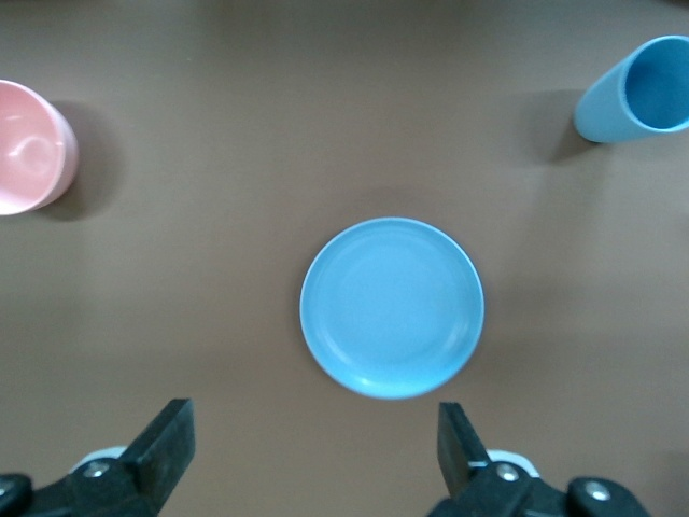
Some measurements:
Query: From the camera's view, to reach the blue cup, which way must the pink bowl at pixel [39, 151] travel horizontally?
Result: Right.
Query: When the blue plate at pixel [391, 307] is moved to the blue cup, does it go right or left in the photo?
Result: Right.
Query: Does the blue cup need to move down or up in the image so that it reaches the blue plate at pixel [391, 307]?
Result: Down.
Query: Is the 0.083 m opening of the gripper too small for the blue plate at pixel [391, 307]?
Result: Yep.
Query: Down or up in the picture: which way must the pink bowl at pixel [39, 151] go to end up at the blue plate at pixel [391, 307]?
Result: Down.
